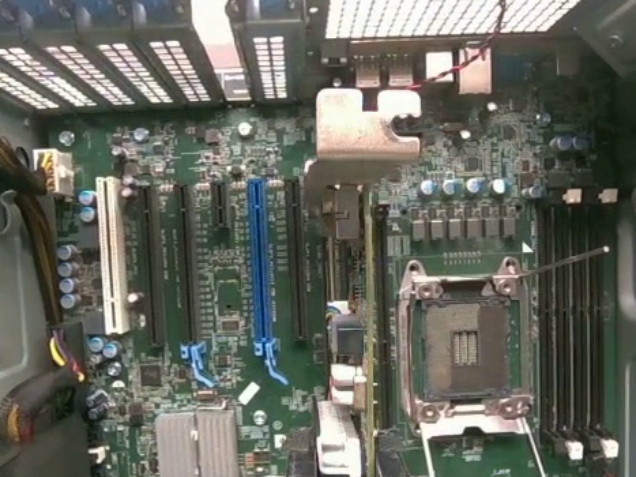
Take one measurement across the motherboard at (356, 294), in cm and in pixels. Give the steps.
True span ≈ 31.5 cm
Endpoints: (63, 303), (613, 287)
Span in the image = √((613 - 63)² + (303 - 287)²) = 550 px
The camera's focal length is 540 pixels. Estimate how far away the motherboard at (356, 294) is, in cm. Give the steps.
Distance from the camera = focal length × true span / span in the image = 540 × 31.5 / 550 = 30.9 cm
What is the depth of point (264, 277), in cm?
29.9
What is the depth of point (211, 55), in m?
0.224
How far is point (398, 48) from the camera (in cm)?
27.7
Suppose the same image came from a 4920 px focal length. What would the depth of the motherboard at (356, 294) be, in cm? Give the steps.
Distance from the camera = focal length × true span / span in the image = 4920 × 31.5 / 550 = 281.8 cm
